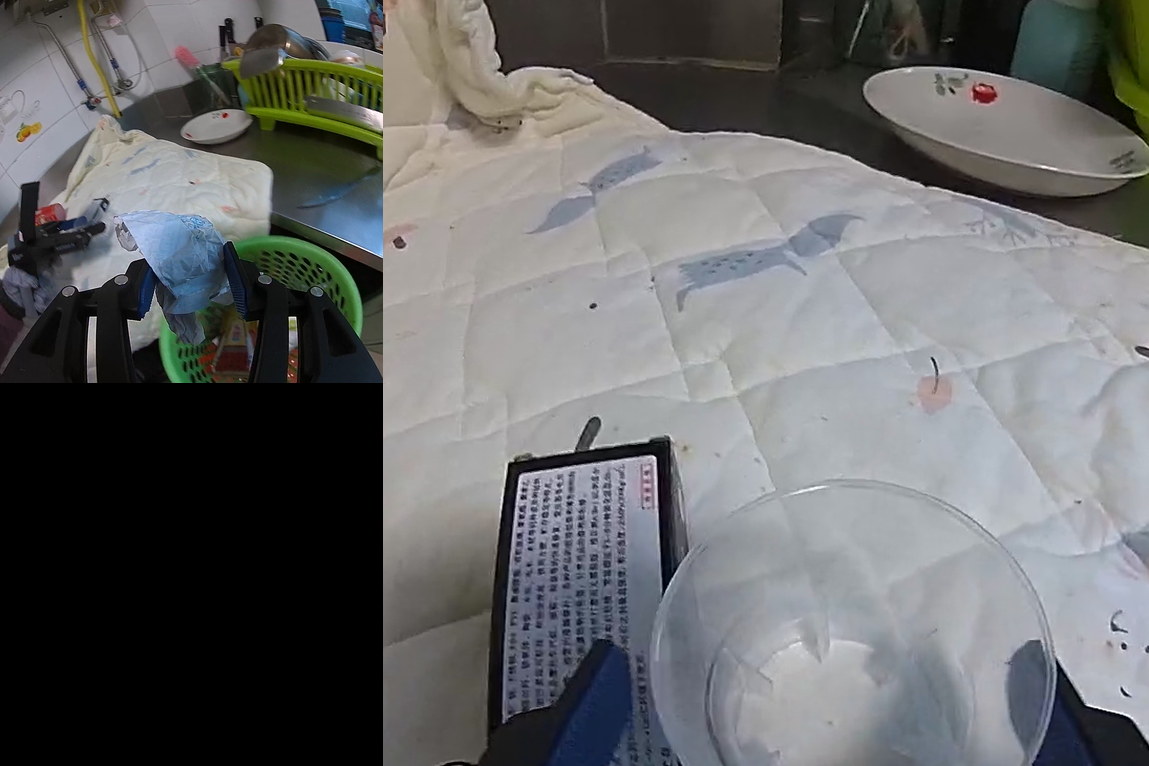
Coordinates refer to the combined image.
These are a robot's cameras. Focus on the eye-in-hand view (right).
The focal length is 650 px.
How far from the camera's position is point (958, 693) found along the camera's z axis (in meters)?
0.120

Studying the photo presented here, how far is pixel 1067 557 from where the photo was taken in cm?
15.7

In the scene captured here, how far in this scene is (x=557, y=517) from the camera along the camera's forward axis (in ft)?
0.474

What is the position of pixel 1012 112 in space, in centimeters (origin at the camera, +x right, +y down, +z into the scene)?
(16.8, -19.9, 41.0)

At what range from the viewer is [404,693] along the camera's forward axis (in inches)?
5.10

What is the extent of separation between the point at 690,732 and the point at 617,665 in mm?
19

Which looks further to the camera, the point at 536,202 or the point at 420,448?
the point at 536,202

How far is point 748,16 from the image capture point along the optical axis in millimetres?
474

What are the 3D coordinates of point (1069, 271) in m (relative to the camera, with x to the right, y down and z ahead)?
(0.131, -0.052, 0.259)

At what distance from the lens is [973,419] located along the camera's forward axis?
19.5 cm

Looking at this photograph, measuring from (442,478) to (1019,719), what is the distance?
6.65 inches

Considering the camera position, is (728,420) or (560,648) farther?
(728,420)

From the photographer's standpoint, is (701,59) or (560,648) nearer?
(560,648)

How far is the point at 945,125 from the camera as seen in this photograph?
1.286 feet

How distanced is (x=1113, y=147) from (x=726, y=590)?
15.39 inches

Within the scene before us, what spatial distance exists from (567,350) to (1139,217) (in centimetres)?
32.3

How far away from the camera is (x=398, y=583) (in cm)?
15.3
